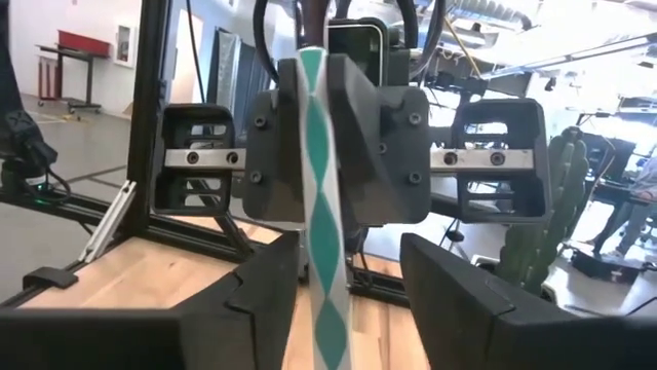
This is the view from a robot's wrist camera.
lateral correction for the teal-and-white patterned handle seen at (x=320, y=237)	left
